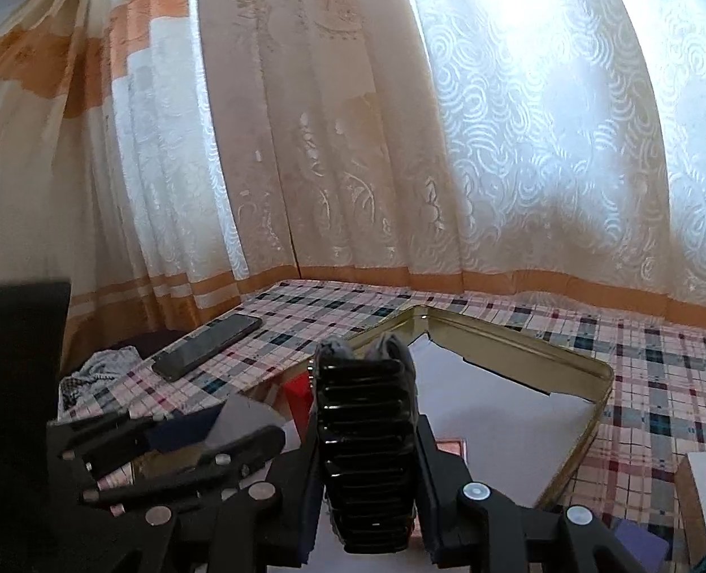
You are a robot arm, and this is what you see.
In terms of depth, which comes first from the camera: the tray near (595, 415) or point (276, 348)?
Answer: It looks like the tray near (595, 415) is nearer.
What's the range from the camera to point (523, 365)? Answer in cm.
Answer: It's roughly 25.2 cm from the lens.
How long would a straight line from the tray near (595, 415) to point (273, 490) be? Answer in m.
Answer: I'd say 0.178 m.
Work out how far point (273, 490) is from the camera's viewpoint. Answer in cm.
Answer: It's 7.0 cm away.
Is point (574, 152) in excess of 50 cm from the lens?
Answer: no
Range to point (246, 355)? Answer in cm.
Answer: It's 39.9 cm away.
